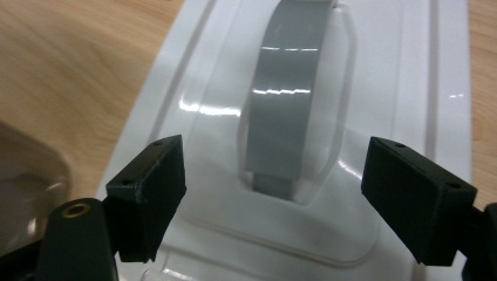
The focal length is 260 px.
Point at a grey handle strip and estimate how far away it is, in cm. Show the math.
Location: (291, 49)
Opposite edges: (252, 91), (311, 101)
Apparent span = √((311 - 252)² + (101 - 91)²) = 60 px
True span ≈ 2.4 cm
Distance from the camera = focal length · true span / apparent span = 260 · 2.4 / 60 = 10.4 cm
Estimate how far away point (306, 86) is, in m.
0.099
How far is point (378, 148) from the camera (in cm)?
8.8
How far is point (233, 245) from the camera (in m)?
0.123
